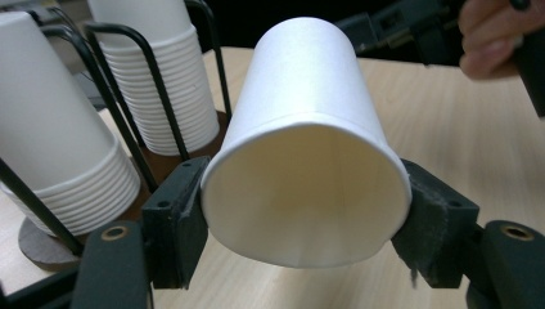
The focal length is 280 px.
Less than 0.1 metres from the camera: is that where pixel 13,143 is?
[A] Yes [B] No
[B]
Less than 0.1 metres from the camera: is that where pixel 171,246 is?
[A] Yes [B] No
[A]
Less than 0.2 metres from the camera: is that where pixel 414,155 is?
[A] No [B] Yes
[A]
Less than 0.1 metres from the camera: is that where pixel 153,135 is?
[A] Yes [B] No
[B]
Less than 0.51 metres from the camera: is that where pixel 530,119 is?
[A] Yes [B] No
[A]
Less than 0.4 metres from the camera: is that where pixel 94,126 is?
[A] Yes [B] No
[A]
